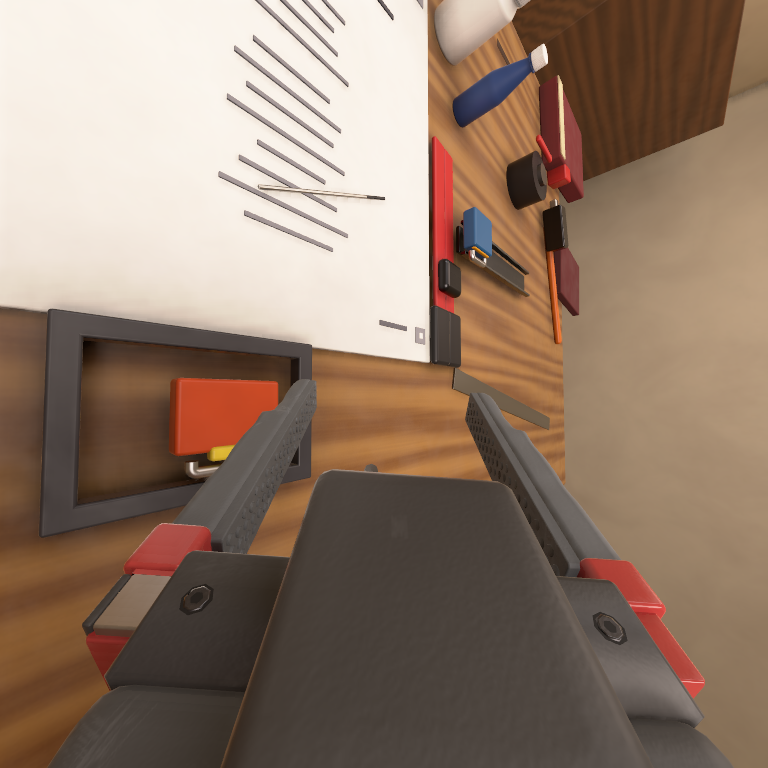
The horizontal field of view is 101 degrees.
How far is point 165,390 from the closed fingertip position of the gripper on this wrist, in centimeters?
16.7

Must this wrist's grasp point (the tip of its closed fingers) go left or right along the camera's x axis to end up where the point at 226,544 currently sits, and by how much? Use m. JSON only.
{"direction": "left", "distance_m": 0.042}

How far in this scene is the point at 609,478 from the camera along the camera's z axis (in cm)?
191.3

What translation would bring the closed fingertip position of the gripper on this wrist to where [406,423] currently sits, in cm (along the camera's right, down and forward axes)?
(2.6, 4.4, 24.8)

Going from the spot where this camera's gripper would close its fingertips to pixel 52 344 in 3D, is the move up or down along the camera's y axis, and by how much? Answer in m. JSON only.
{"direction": "up", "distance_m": 0.030}

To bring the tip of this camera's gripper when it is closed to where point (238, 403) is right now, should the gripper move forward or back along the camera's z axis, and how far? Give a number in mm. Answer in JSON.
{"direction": "forward", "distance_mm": 56}

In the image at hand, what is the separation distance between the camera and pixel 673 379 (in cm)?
172.8

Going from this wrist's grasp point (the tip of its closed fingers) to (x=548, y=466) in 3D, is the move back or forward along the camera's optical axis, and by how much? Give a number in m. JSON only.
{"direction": "back", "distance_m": 0.060}

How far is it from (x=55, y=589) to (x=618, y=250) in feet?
8.375

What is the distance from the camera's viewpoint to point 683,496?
168.9 cm

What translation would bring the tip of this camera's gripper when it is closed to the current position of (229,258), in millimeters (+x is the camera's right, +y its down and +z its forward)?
(-127, -108, 79)

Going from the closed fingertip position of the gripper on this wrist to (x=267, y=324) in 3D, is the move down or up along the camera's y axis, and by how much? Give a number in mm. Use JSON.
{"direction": "up", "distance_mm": 60}

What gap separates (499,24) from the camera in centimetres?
46.4

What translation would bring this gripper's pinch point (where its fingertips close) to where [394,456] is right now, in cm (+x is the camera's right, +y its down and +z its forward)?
(0.9, 8.3, 22.8)

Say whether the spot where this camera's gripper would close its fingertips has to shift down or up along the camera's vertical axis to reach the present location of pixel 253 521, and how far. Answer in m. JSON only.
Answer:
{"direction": "down", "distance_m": 0.031}

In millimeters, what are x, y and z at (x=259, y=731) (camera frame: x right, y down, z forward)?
(-9, 25, 22)

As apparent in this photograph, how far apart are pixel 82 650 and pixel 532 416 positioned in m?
0.801

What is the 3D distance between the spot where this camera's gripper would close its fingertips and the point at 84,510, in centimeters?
18.0

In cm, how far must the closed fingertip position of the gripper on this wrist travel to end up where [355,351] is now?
18.3

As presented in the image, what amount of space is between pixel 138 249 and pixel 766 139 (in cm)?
265.8
